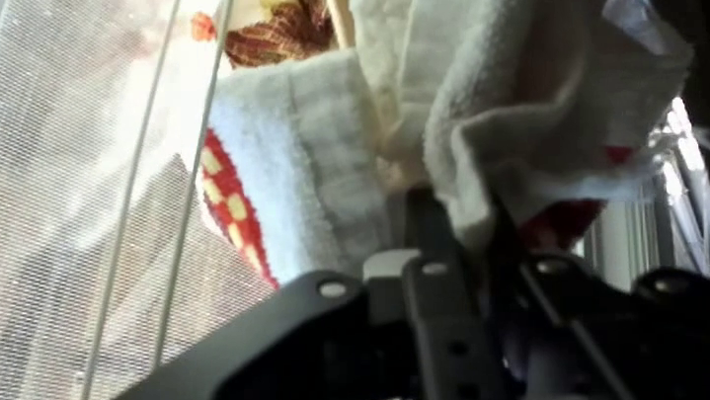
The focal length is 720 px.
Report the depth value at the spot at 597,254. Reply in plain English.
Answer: 789mm from the camera.
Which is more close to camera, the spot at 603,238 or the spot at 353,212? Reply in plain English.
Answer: The closer one is the spot at 353,212.
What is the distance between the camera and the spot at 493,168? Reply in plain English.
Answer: 157mm, roughly.
